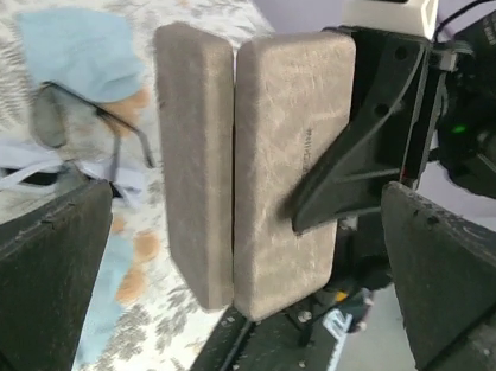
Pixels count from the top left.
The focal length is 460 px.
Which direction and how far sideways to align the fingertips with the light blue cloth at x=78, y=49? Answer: Roughly 0.186 meters to the left for the light blue cloth at x=78, y=49.
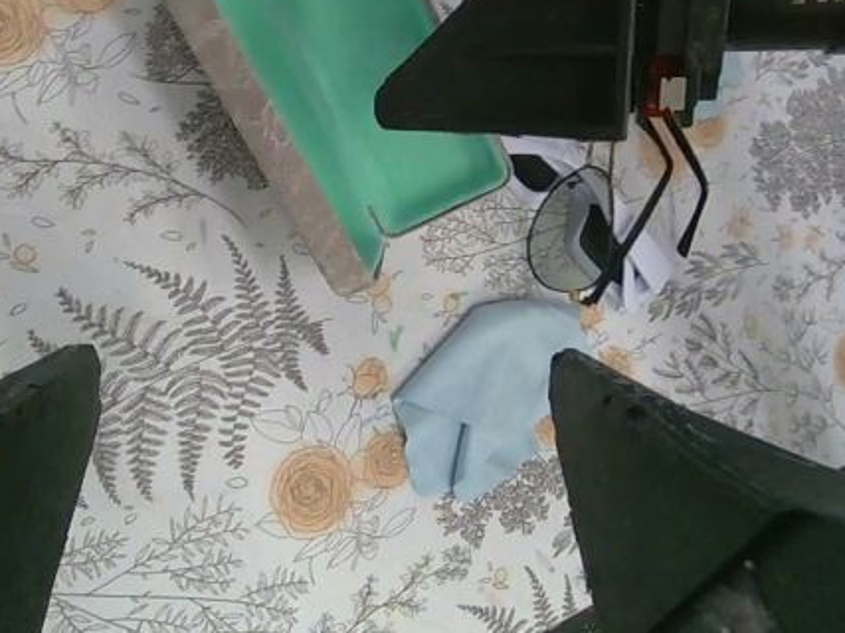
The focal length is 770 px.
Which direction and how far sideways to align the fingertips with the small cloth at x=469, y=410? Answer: Roughly 0.070 meters to the right for the small cloth at x=469, y=410.
